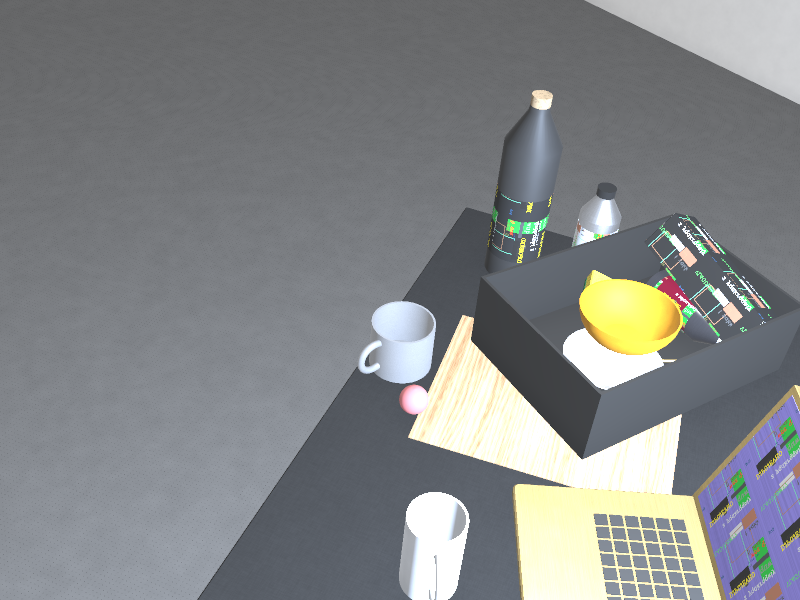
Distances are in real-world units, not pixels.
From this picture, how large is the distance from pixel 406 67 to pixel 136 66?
1.181 meters

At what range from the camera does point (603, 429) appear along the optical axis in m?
1.165

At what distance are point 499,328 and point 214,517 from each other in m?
1.145

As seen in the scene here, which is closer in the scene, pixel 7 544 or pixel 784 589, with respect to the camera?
pixel 784 589

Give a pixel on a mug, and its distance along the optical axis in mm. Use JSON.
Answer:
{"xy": [396, 354], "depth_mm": 1238}

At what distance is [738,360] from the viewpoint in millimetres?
1256

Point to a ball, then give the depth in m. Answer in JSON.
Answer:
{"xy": [413, 399], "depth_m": 1.200}

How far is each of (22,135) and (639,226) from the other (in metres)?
2.735

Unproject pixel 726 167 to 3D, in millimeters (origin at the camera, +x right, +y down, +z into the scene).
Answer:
(1294, -525, 3591)

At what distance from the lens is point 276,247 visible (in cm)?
297.6

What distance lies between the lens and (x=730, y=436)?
1.237m

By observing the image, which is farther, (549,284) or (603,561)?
(549,284)

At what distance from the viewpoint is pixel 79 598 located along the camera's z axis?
76.91 inches

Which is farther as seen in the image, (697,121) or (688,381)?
(697,121)

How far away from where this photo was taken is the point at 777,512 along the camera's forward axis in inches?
38.40

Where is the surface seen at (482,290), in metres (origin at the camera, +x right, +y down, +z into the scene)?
(0.117, -0.013, 1.281)

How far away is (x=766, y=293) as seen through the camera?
4.339 feet

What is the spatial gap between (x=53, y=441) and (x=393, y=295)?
1077 millimetres

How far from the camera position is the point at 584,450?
1.173 metres
